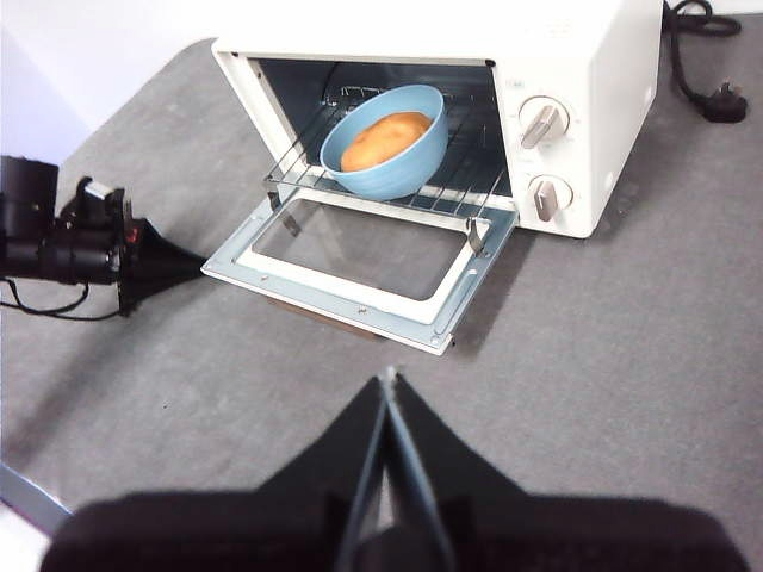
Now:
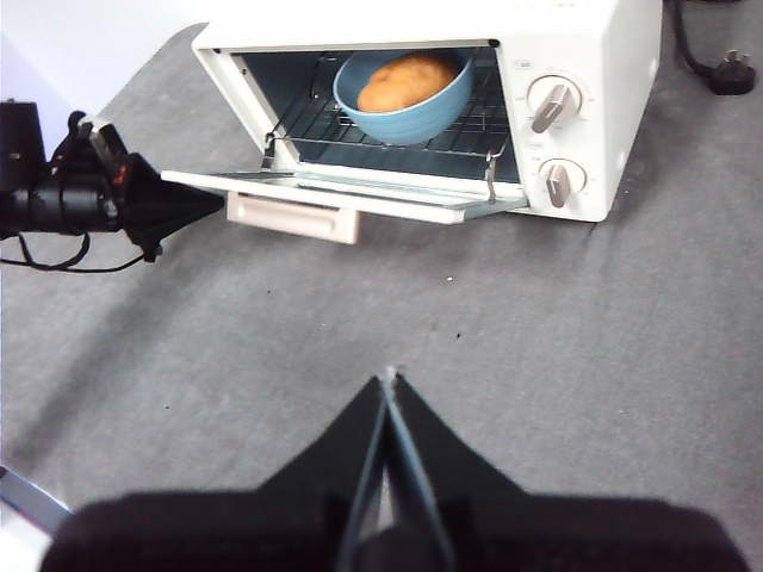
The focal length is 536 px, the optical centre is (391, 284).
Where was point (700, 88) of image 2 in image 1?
[694, 116]
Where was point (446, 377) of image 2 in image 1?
[441, 383]
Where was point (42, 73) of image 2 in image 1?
[52, 80]
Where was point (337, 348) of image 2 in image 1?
[336, 353]
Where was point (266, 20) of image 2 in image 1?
[280, 35]
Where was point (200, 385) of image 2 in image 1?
[199, 386]
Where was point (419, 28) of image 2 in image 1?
[426, 46]
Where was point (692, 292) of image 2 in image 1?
[681, 308]
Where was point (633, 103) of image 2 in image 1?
[628, 126]
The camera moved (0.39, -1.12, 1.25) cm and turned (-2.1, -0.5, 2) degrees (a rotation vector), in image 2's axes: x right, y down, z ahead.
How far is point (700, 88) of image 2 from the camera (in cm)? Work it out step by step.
Match in image 1: (694, 116)
Lens distortion: small
With the camera's turn undone = (694, 116) rotated by (2.1, 0.5, -2) degrees = (698, 82)
Disparity in y = 82 - 88 = -6 px, too small to triangulate
Depth by eye ≈ 54.1 cm
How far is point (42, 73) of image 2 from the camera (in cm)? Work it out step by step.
Match in image 1: (52, 80)
Lens distortion: small
With the camera's turn undone = (52, 80) rotated by (2.1, 0.5, -2) degrees = (46, 70)
Disparity in x = 46 - 42 = 4 px, too small to triangulate
Depth by eye ≈ 127.6 cm
